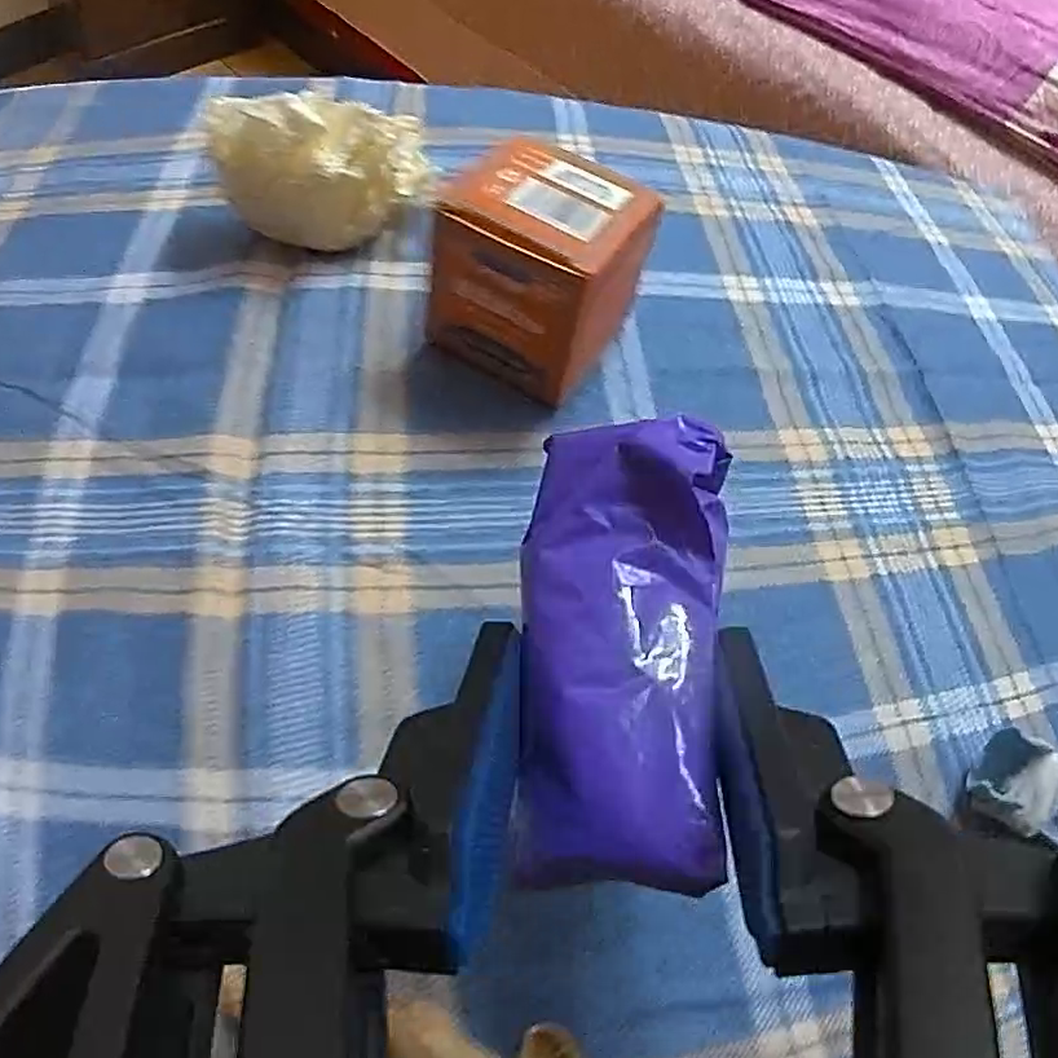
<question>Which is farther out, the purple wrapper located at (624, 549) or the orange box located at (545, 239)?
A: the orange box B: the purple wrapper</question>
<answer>A</answer>
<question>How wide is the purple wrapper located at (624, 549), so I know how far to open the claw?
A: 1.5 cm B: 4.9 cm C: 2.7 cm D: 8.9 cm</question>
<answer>C</answer>
